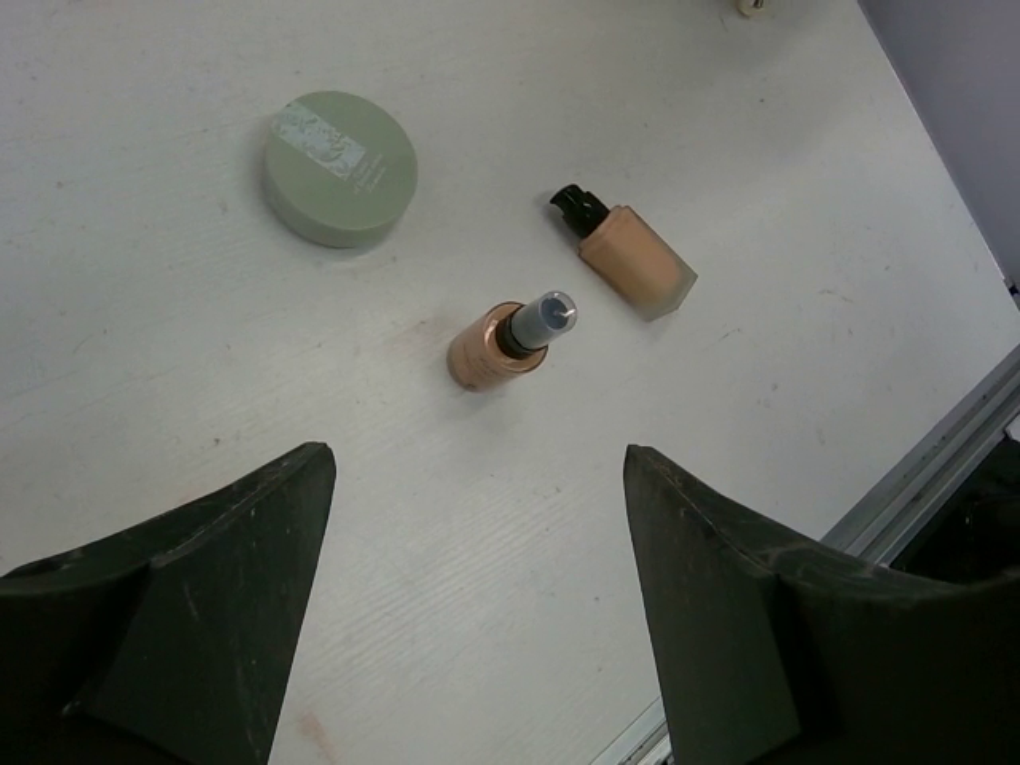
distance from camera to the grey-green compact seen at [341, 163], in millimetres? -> 313
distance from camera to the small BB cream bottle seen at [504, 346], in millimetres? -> 299
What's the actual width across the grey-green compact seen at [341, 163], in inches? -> 3.0
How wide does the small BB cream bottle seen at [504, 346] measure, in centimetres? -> 3.6
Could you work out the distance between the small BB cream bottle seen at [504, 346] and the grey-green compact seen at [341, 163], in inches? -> 4.9
